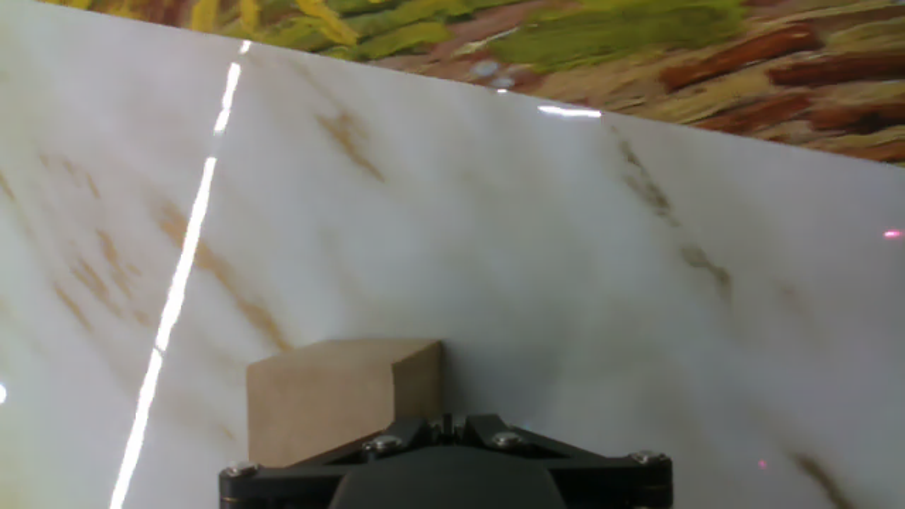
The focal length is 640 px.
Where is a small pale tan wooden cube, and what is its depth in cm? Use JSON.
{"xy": [331, 389], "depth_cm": 22.7}
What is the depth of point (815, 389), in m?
0.247
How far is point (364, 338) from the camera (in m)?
0.292
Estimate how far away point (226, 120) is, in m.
0.308
